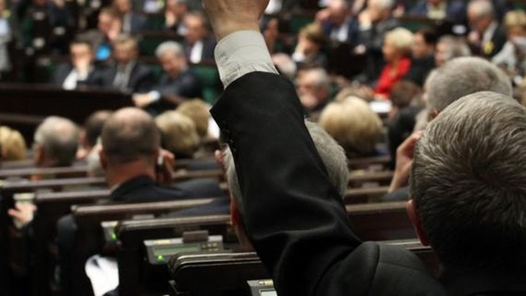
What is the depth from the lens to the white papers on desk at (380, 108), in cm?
916.8
